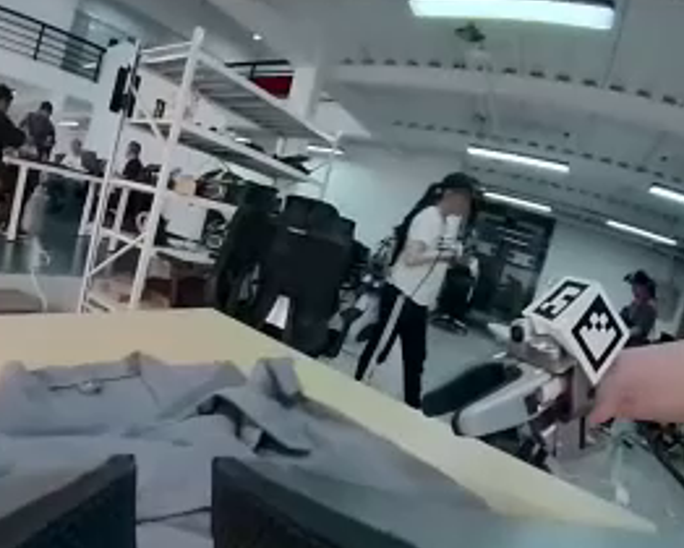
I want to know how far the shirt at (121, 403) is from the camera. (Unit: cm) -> 40.3cm
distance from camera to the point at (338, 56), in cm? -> 410.2cm
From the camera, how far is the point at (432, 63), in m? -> 3.903m
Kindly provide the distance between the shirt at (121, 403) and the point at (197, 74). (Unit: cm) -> 244.9cm
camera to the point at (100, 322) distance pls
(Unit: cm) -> 61.3cm
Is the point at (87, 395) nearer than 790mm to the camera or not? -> yes
